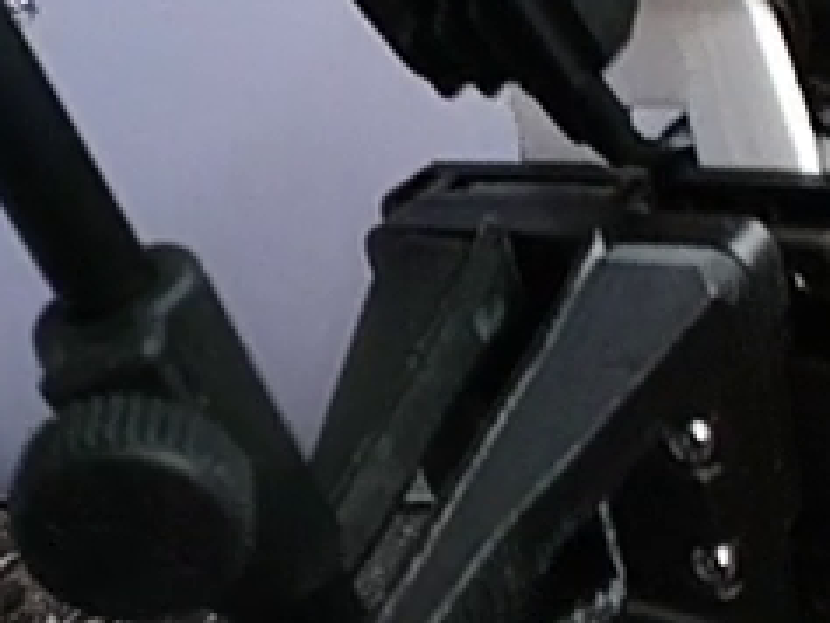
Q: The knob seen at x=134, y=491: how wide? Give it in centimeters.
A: Something like 2.1 centimeters.
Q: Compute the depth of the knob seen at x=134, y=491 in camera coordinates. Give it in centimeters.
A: I'd estimate 10.0 centimeters.
